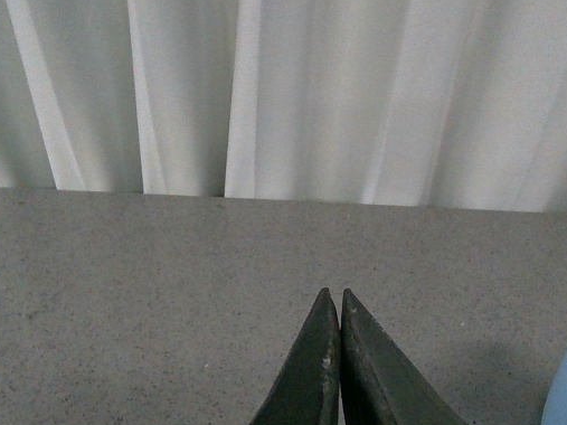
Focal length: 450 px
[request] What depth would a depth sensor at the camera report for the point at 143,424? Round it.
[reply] About 14 inches
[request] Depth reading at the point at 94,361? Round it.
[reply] About 16 inches
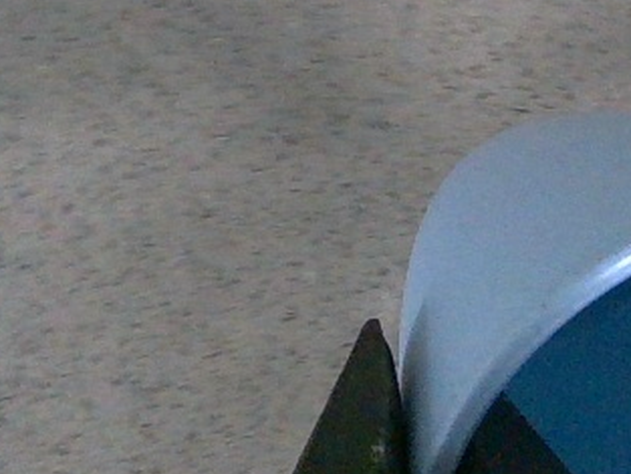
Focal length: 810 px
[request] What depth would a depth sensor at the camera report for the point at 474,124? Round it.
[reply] About 11 inches
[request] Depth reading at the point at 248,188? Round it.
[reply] About 11 inches
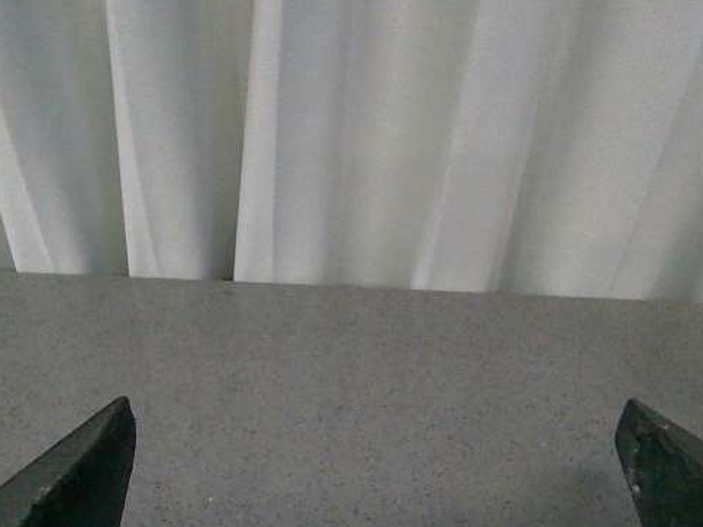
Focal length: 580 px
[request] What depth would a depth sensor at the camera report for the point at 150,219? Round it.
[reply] About 24 inches
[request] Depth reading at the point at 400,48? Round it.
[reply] About 22 inches
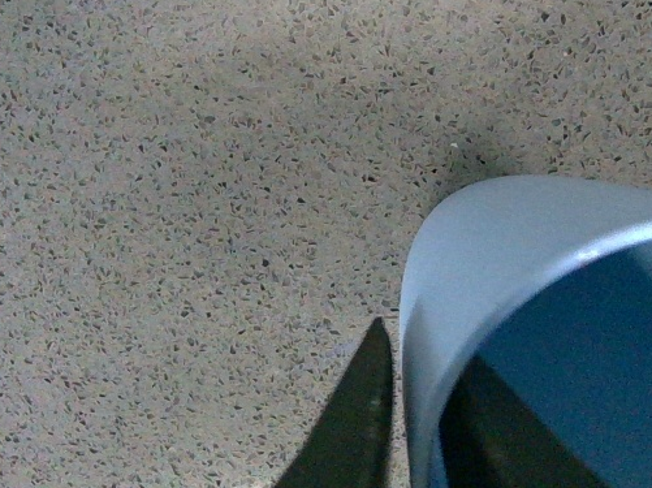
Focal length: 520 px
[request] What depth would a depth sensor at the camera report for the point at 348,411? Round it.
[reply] About 3 inches
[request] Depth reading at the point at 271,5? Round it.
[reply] About 7 inches
